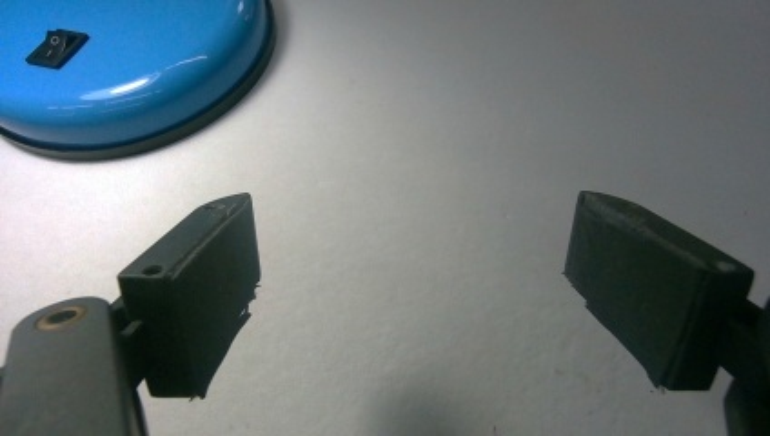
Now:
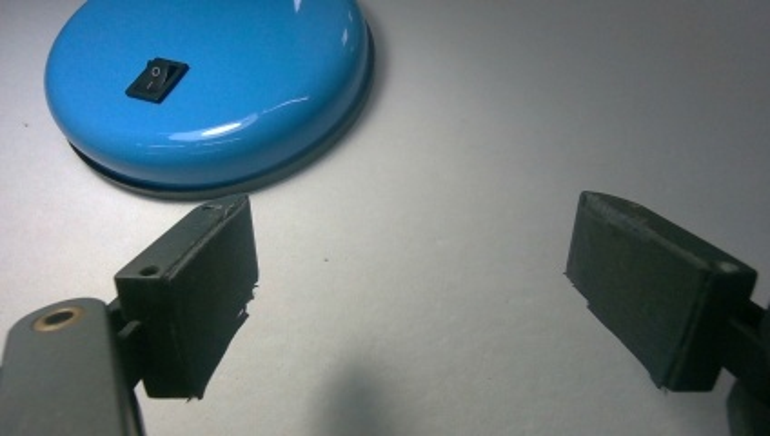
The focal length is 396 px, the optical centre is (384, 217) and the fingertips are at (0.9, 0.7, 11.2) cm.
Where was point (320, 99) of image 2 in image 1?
[221, 55]
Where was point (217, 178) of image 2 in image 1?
[126, 136]
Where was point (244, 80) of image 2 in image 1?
[145, 44]
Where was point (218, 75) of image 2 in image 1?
[118, 40]
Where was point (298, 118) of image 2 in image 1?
[202, 74]
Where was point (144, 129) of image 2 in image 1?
[45, 92]
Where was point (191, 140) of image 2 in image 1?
[100, 99]
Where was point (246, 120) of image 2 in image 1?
[151, 77]
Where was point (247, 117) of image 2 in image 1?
[152, 74]
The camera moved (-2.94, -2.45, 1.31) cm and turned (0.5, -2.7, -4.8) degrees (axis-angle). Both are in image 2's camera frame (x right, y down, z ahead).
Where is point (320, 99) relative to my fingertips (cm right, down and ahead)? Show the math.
Match in image 1: (221, 55)
Lens distortion: small
Corrected for the turn = (221, 55) rotated by (-0.5, 2.7, 4.8) degrees = (257, 50)
Shift in x = 257 - 320 = -63 px
Pixels from centre = 257 - 384 = -127 px
Depth = (focal length · move right - pixels from centre · move ahead) / shift = (396 · (-2.94) - (-127) · 1.31) / (-63) = (-1164.24 - (-166.37)) / (-63) = -997.87 / (-63) = 15.8 cm
Right of the camera = (x - centre x) · depth / focal length = (320 - 384) · 15.8 / 396 = -2.6 cm
Down from the camera = (y - centre y) · depth / focal length = (99 - 217) · 15.8 / 396 = -4.7 cm
From the fingertips = (right, down, depth) - fingertips = (-2.6, -4.7, 15.8) - (0.9, 0.7, 11.2) = (-3.5, -5.4, 4.6) cm
Would closing now pinch that exact spot? no
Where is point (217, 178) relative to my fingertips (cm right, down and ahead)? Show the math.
Match in image 1: (126, 136)
Lens distortion: small
Corrected for the turn = (126, 136) rotated by (-0.5, 2.7, 4.8) degrees = (159, 122)
Shift in x = 159 - 217 = -58 px
Pixels from centre = 159 - 384 = -225 px
Depth = (focal length · move right - pixels from centre · move ahead) / shift = (396 · (-2.94) - (-225) · 1.31) / (-58) = (-1164.24 - (-294.75)) / (-58) = -869.49 / (-58) = 15.0 cm
Right of the camera = (x - centre x) · depth / focal length = (217 - 384) · 15.0 / 396 = -6.3 cm
Down from the camera = (y - centre y) · depth / focal length = (178 - 217) · 15.0 / 396 = -1.5 cm
From the fingertips = (right, down, depth) - fingertips = (-6.3, -1.5, 15.0) - (0.9, 0.7, 11.2) = (-7.2, -2.2, 3.8) cm
Would closing now pinch that exact spot? no
